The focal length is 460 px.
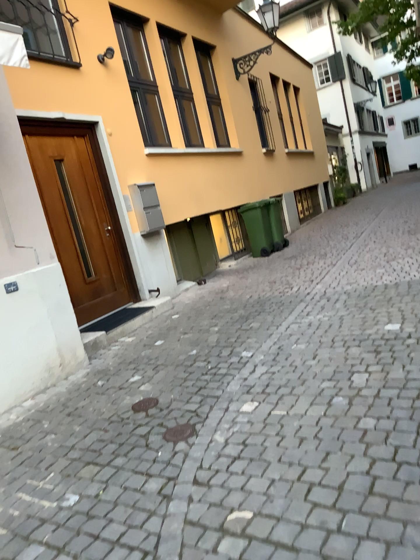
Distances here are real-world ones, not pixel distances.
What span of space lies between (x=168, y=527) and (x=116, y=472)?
58 centimetres

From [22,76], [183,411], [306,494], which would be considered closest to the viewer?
[306,494]

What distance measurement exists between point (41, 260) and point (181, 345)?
1.48 metres

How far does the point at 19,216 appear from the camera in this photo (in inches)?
153

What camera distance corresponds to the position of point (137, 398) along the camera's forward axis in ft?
11.0

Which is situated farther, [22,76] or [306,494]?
[22,76]

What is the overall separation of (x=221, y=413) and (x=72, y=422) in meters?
1.05

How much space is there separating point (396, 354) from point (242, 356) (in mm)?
1229

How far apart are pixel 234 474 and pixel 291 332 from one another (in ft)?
6.69

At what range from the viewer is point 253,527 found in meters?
1.86

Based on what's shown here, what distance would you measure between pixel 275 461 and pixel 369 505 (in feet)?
1.75

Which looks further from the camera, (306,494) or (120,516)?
(120,516)

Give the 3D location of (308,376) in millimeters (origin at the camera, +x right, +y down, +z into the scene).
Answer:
(667, 687, 3111)

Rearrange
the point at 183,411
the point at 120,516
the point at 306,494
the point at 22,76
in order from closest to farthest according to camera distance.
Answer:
the point at 306,494 < the point at 120,516 < the point at 183,411 < the point at 22,76

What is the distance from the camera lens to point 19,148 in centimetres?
396

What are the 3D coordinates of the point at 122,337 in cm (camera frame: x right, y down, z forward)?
(-93, 68, 498)

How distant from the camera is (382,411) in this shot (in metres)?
2.43

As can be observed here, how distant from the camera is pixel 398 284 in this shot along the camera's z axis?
4.64 meters

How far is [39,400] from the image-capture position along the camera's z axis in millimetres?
3623

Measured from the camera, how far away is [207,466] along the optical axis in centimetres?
236

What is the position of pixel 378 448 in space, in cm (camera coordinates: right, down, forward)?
(78, 81, 214)

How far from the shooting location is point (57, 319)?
407cm

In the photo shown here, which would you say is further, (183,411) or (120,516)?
(183,411)
